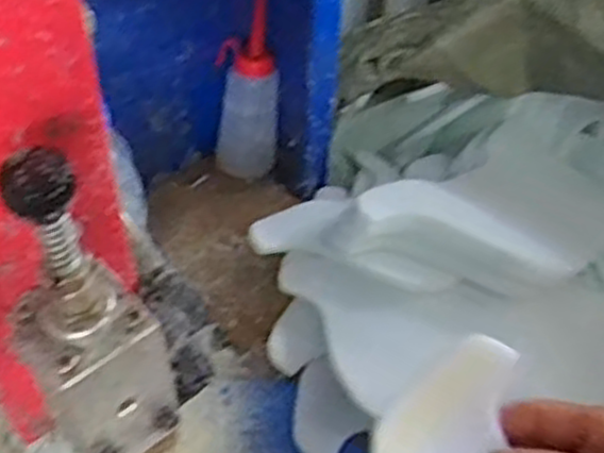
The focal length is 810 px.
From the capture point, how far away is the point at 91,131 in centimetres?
21.9

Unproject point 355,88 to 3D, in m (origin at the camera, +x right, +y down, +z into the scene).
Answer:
(0.043, -0.124, 0.753)

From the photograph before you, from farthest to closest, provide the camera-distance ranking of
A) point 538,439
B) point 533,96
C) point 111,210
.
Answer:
1. point 533,96
2. point 538,439
3. point 111,210

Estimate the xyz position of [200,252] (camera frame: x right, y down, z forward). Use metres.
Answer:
(-0.087, 0.022, 0.670)

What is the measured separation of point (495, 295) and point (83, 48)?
439 millimetres

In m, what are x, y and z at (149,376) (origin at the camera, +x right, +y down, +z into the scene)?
(-0.048, 0.047, 0.245)

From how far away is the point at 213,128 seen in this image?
72.9cm

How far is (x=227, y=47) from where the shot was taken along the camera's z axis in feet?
2.219

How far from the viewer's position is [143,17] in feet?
2.019

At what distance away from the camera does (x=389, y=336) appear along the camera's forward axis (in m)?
0.559

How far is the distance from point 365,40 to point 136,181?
0.992 ft

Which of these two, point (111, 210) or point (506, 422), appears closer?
point (111, 210)

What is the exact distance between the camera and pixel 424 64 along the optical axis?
72.2 centimetres

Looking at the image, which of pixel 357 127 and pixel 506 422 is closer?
pixel 506 422

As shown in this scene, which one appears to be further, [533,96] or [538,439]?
[533,96]

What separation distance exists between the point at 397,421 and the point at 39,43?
28.9 cm

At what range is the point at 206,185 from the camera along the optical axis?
71.2 centimetres

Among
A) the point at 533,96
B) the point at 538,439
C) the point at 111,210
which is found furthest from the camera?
the point at 533,96

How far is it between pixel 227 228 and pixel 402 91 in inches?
8.54

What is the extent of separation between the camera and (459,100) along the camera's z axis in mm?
772

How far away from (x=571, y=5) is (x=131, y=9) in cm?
34.2

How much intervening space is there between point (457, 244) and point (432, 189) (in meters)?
0.051

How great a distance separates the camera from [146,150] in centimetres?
69.0
